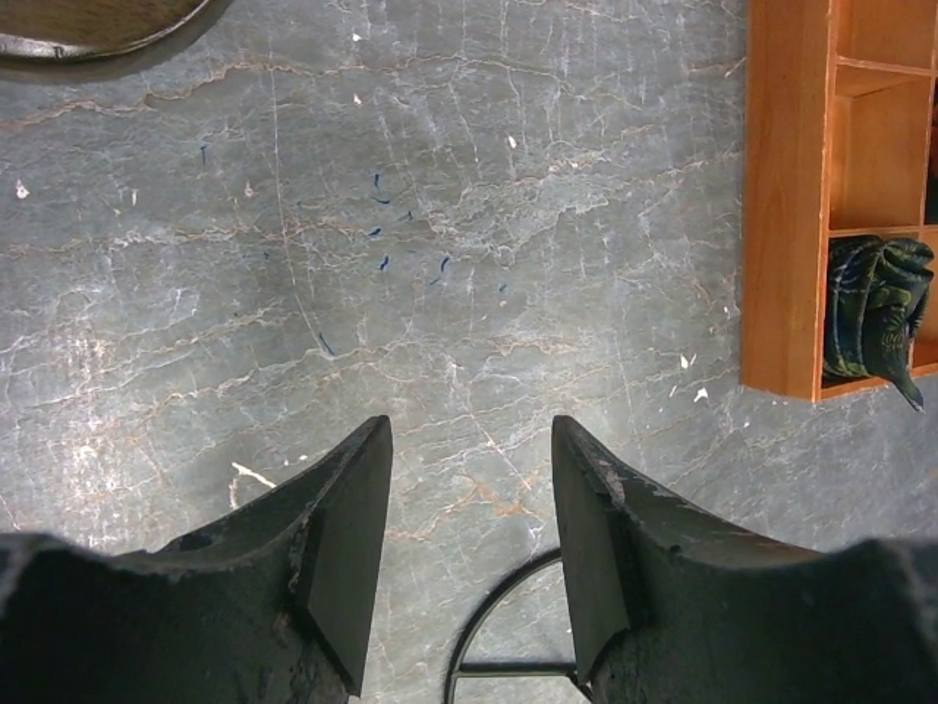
sideways offset of the brown stand seen at x=88, y=22 from fingertips (meters; count right as positive):
-0.119
the wooden tray seen at x=784, y=192 L/R:
right
the brown stand seen at x=88, y=22 depth (meters):
0.178
